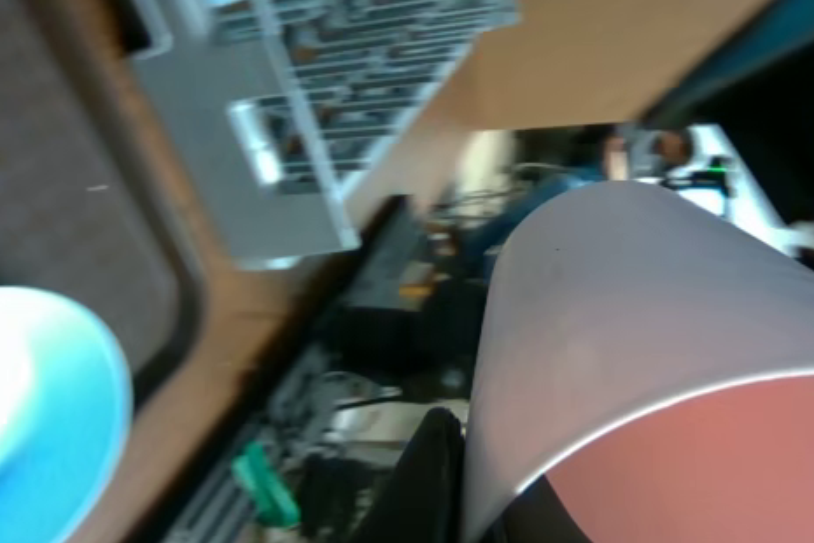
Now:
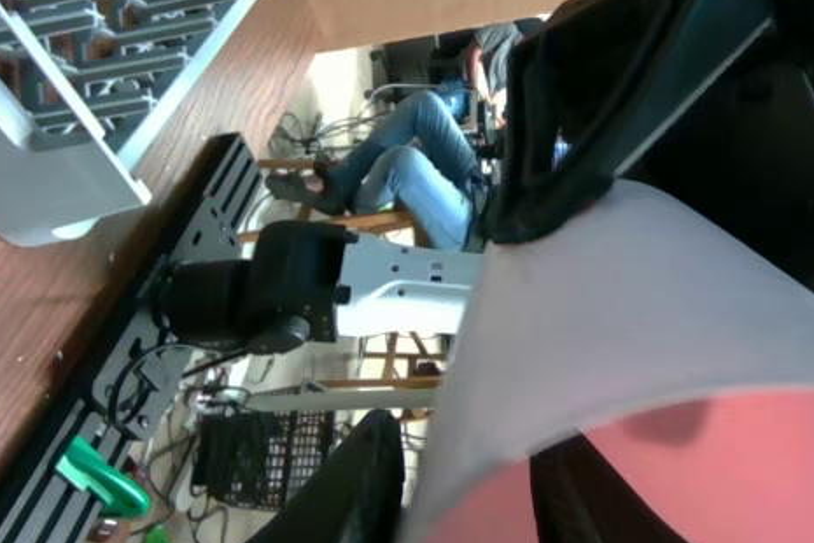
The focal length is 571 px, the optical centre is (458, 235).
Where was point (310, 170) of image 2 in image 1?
[444, 235]
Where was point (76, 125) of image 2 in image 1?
[314, 177]
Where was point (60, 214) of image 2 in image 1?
[280, 247]
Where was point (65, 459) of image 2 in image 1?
[244, 460]
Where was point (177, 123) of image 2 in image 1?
[367, 182]
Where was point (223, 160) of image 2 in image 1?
[392, 217]
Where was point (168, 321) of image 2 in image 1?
[340, 353]
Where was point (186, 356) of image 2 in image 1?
[344, 389]
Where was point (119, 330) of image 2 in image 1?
[297, 355]
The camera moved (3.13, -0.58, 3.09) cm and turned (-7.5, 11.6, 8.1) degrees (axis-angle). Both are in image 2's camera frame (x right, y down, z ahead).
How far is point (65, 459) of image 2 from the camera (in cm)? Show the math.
Match in image 1: (244, 460)
Lens distortion: small
With the camera's turn undone = (244, 460) rotated by (7.5, -11.6, -8.1) degrees = (146, 431)
Shift in x = 146 - 65 = 81 px
Pixels from centre = 146 - 458 = -312 px
Depth = (focal length × move right - pixels from centre × move ahead) / shift = (571 × 3.13 - (-312) × 3.09) / 81 = (1787.23 - (-964.08)) / 81 = 2751.31 / 81 = 34.0 cm
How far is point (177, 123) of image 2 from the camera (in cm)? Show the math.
Match in image 1: (367, 182)
Lens distortion: small
With the camera's turn undone = (367, 182) rotated by (7.5, -11.6, -8.1) degrees = (227, 123)
Shift in x = 227 - 177 = 50 px
Pixels from centre = 227 - 458 = -231 px
Depth = (focal length × move right - pixels from centre × move ahead) / shift = (571 × 3.13 - (-231) × 3.09) / 50 = (1787.23 - (-713.79)) / 50 = 2501.02 / 50 = 50.0 cm
